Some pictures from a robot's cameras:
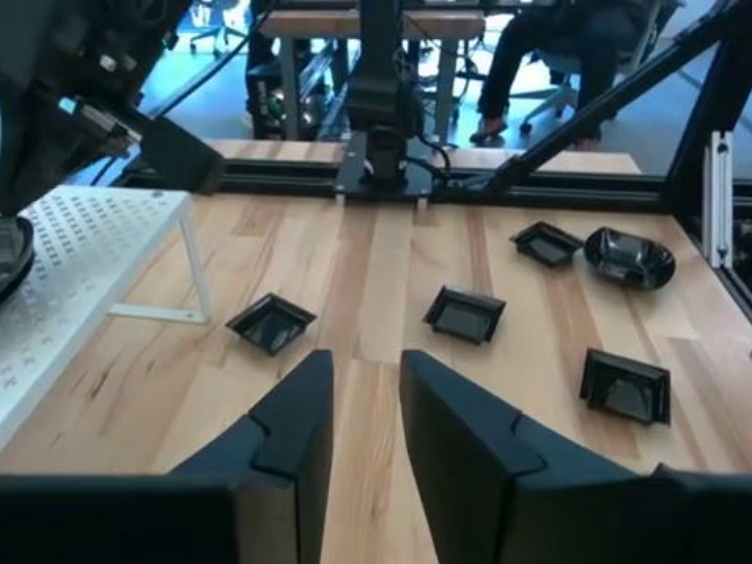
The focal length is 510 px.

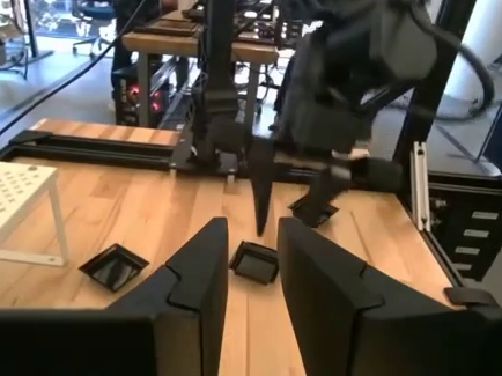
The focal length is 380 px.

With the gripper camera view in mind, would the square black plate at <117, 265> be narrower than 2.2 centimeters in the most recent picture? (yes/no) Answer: no
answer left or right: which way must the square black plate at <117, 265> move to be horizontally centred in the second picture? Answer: right
